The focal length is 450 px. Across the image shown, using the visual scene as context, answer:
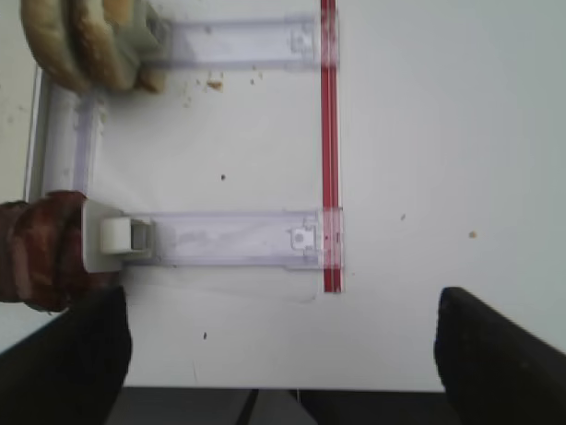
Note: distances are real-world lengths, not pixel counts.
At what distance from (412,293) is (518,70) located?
0.16 metres

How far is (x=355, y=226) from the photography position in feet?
0.92

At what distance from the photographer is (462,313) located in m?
0.10

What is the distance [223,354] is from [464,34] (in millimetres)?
255

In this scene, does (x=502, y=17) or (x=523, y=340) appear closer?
(x=523, y=340)

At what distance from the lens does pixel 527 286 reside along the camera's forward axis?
26.8 centimetres

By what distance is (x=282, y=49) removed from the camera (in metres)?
0.30

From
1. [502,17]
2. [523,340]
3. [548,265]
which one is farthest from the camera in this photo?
[502,17]

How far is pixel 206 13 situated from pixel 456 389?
286mm

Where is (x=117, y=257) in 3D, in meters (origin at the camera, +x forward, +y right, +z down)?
(0.262, -0.096, 0.026)

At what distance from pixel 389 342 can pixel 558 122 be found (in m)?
0.17

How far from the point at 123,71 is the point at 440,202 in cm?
20.5

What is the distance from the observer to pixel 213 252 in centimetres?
28.2

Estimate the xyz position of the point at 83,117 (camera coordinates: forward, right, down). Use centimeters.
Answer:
(30.2, -13.4, -6.4)

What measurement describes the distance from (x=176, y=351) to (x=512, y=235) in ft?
0.70

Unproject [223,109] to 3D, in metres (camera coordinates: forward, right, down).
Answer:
(0.297, -0.039, -0.069)

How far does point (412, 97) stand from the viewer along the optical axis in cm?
29.0

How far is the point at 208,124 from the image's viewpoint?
11.63 inches

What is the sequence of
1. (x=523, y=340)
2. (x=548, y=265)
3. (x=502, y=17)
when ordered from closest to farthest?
(x=523, y=340) < (x=548, y=265) < (x=502, y=17)

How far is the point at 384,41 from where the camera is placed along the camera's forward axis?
0.976ft

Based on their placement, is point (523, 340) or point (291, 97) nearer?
point (523, 340)

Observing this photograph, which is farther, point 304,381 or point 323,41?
point 323,41

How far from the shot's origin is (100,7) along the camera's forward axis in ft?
0.75
